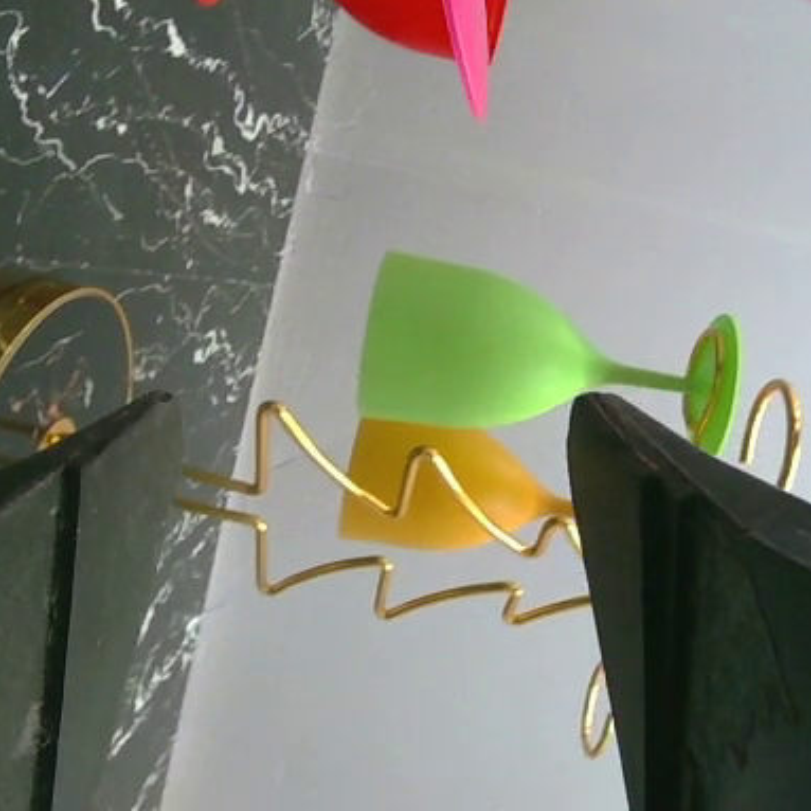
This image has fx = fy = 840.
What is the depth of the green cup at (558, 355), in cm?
37.0
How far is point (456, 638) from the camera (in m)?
0.828
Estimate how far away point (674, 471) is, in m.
0.100
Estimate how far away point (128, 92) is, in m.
0.405
